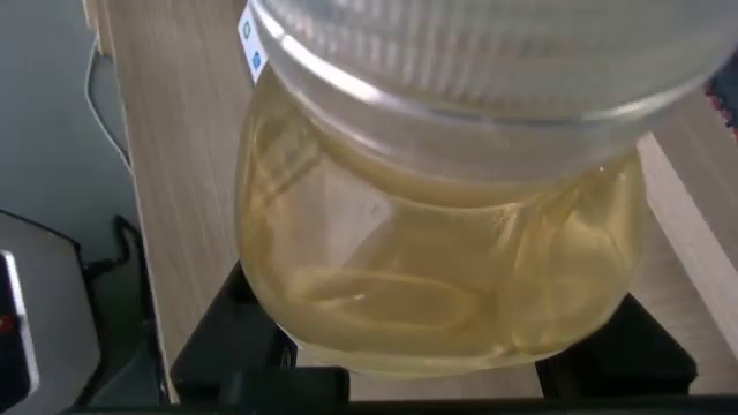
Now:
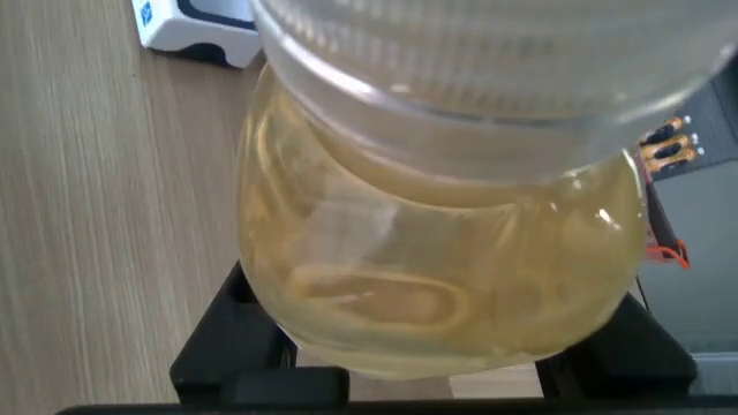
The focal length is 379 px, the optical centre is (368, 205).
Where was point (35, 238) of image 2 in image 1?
[196, 243]
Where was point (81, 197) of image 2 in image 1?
[222, 211]
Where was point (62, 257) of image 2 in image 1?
[214, 257]
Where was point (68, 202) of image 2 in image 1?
[214, 216]
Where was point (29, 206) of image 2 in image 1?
[190, 221]
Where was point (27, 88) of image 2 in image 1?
[181, 135]
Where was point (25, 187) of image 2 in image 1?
[186, 207]
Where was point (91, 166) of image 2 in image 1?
[227, 187]
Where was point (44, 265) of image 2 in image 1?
[203, 264]
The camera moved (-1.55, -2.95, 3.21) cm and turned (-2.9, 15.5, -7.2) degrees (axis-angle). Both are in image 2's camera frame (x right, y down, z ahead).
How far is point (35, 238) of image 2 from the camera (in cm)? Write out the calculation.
Match in image 1: (196, 243)
Lens distortion: small
With the camera's turn undone = (196, 243) rotated by (2.9, -15.5, 7.2) degrees = (49, 196)
Parallax in y = 196 - 238 = -42 px
Pixels from centre = 196 - 205 = -9 px
Depth = (focal length * move down - pixels from centre * move ahead) / parallax = (379 * (-2.95) - (-9) * 3.21) / (-42) = (-1118.05 - (-28.89)) / (-42) = -1089.16 / (-42) = 25.9 cm
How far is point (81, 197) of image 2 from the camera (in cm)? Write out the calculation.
Match in image 1: (222, 211)
Lens distortion: small
With the camera's turn undone = (222, 211) rotated by (2.9, -15.5, 7.2) degrees = (89, 163)
Parallax in y = 163 - 197 = -34 px
Pixels from centre = 163 - 205 = -42 px
Depth = (focal length * move down - pixels from centre * move ahead) / parallax = (379 * (-2.95) - (-42) * 3.21) / (-34) = (-1118.05 - (-134.82)) / (-34) = -983.23 / (-34) = 28.9 cm
